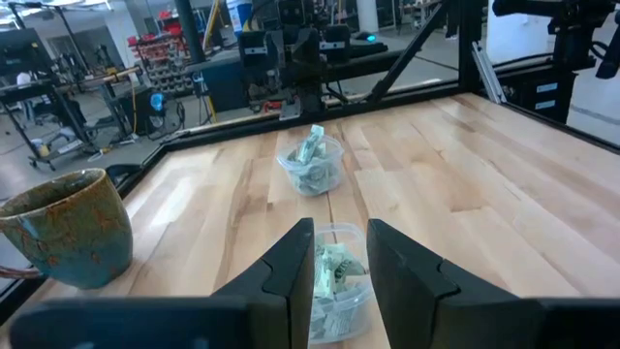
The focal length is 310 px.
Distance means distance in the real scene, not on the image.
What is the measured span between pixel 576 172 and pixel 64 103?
417.9 centimetres

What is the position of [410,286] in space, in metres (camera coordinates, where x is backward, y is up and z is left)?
(-0.070, -0.024, -0.022)

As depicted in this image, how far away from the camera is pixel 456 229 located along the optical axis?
31.8cm

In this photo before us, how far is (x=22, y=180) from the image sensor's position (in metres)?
2.993

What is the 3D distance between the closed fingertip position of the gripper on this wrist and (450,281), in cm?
4.9

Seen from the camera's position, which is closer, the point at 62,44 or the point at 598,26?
the point at 598,26

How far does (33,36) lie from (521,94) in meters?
4.246

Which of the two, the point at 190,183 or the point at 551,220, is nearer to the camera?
the point at 551,220

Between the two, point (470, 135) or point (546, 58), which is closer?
point (470, 135)

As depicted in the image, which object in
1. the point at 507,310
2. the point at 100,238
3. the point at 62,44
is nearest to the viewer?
the point at 507,310

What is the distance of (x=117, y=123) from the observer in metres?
3.402

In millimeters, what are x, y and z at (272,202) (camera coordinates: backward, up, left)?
(-424, -33, 54)

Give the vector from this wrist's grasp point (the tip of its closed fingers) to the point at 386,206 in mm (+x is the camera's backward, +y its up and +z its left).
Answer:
(-261, -14, -76)

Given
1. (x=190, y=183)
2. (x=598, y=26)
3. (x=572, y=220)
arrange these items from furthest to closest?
(x=598, y=26) → (x=190, y=183) → (x=572, y=220)

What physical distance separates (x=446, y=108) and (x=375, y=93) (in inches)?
6.13

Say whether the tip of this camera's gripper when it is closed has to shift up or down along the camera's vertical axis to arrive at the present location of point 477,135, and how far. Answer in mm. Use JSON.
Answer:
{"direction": "up", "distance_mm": 85}

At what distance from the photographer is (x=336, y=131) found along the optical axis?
605 millimetres

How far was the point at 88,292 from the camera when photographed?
338mm

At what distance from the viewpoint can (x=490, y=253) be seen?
0.282m

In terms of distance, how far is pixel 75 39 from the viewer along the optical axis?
3.356m

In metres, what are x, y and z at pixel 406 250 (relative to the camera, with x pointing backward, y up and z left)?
(-0.080, -0.019, -0.024)

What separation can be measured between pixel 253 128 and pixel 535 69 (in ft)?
1.976

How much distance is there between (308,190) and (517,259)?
0.241 meters

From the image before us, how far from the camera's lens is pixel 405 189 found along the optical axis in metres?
0.394

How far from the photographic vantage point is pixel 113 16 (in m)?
3.606

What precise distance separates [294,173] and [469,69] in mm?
490

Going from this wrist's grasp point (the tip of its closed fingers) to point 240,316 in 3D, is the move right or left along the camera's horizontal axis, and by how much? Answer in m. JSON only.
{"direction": "left", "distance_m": 0.018}
